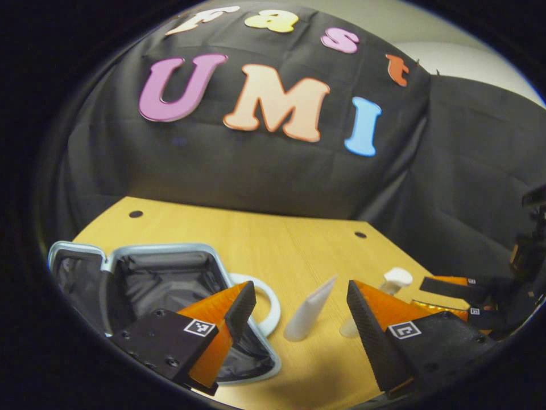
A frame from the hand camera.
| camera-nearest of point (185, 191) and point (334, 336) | point (334, 336) |
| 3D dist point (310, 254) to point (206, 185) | 0.429 m |
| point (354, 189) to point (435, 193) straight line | 0.408 m |
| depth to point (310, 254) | 0.484 m |
